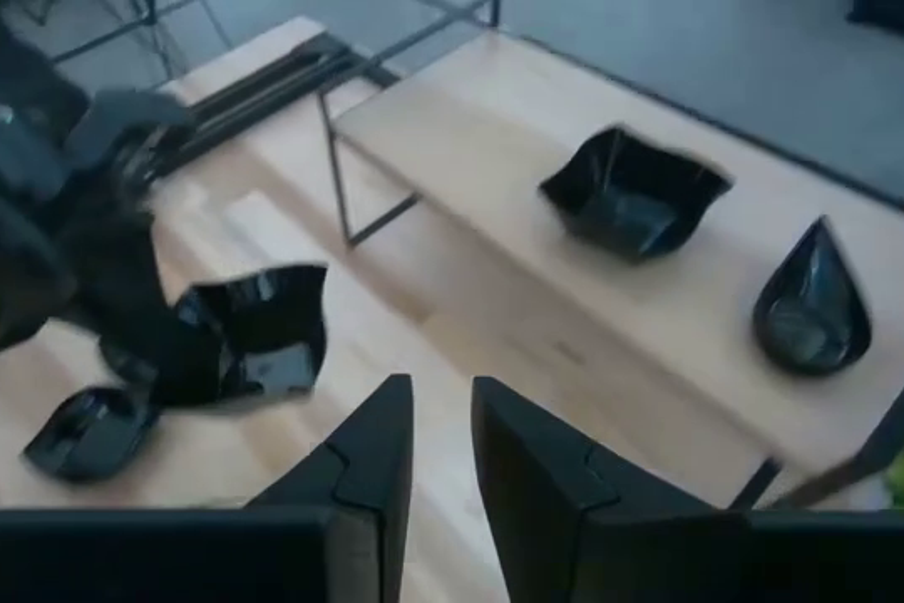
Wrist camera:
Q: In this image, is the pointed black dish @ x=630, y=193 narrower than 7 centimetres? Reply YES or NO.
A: NO
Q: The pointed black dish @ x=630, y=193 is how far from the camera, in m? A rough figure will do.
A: ~0.35 metres
